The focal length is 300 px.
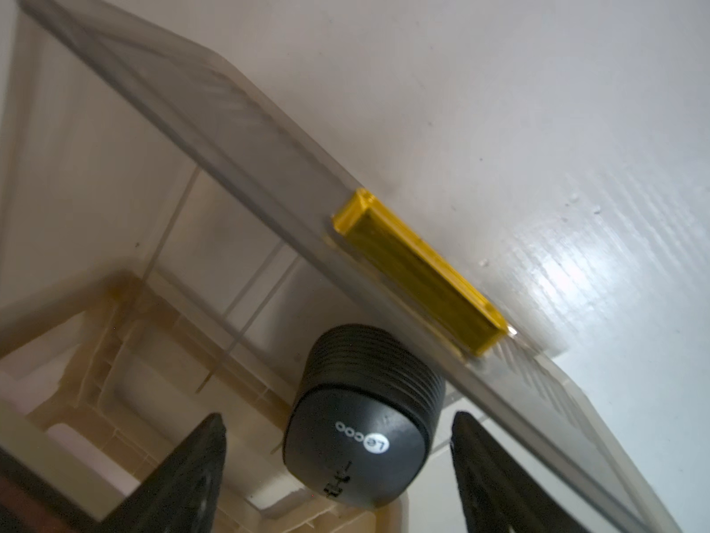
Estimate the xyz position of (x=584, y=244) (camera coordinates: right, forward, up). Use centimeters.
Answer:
(8.4, 11.7, 0.8)

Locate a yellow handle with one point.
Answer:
(418, 272)

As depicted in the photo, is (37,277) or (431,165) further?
(37,277)

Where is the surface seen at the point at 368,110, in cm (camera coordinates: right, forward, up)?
(0.5, 11.2, 5.4)

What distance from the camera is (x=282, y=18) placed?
4.14 inches

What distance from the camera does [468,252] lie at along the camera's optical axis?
125 millimetres

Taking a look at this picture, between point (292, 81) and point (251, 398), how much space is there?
0.526ft

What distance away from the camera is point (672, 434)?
0.14 meters

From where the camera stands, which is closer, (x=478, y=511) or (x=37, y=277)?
(x=478, y=511)

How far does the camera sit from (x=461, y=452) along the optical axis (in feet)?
0.30

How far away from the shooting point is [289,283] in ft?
0.48

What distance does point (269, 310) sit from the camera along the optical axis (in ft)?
0.51

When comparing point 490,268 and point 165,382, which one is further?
point 165,382

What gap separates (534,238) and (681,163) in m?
0.04

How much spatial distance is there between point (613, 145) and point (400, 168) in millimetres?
68

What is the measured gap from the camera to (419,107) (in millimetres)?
109

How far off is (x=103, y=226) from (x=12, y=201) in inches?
2.58

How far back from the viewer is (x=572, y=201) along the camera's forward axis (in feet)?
0.37
